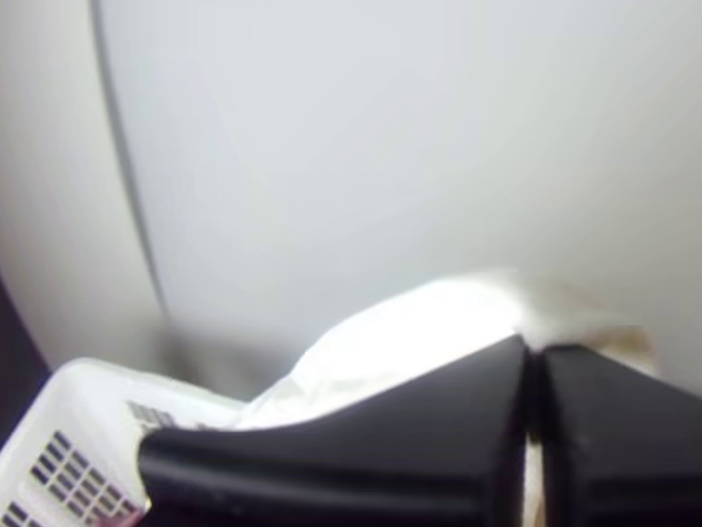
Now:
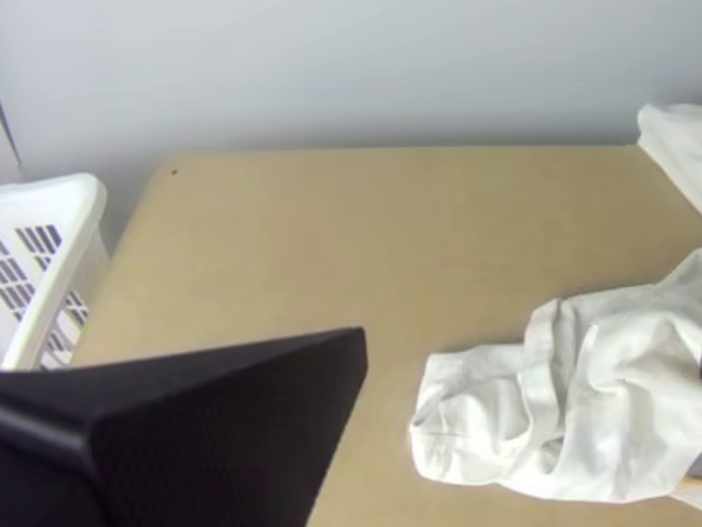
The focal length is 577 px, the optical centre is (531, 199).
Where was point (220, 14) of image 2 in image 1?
[410, 277]
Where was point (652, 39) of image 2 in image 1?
out of view
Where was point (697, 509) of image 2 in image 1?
out of view
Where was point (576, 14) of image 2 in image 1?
out of view
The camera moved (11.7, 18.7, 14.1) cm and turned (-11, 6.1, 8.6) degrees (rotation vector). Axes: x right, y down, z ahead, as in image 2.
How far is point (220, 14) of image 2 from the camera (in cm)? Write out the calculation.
In image 1: (410, 277)
Lens distortion: too large to triangulate
Depth by eye ~ 52.2 cm
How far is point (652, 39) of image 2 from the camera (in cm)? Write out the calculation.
In image 1: out of view, so can't triangulate
Depth by eye ~ 59.4 cm
